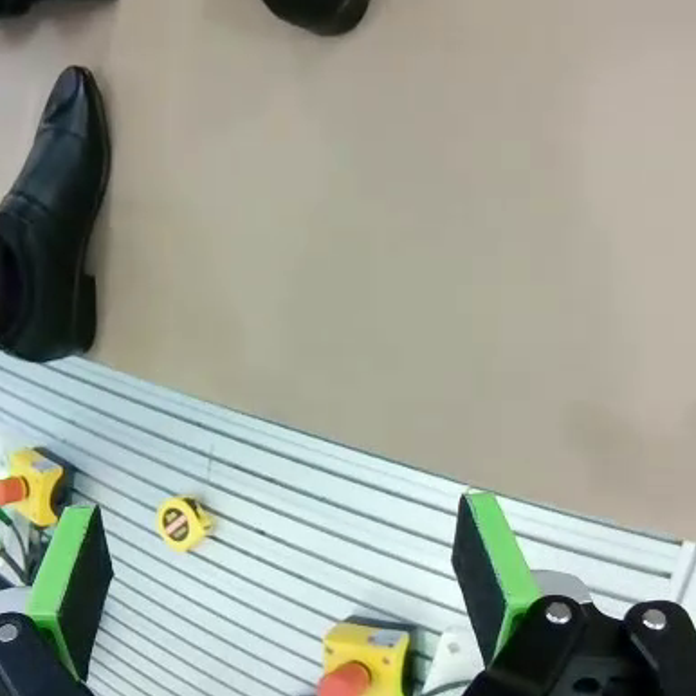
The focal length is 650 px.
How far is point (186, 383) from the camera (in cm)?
53.3
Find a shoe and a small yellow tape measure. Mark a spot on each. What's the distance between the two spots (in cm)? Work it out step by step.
Shoe: at (44, 312), depth ~ 53.4 cm
Small yellow tape measure: at (184, 522), depth ~ 69.5 cm
Difference across the image ~ 24.8 cm
Depth difference = 69.5 - 53.4 = 16.1 cm
Straight-line distance = sqrt(difference across the image**2 + depth difference**2) = sqrt(24.8**2 + 16.1**2) = 29.6 cm
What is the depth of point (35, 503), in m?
0.782
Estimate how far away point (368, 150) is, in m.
0.437
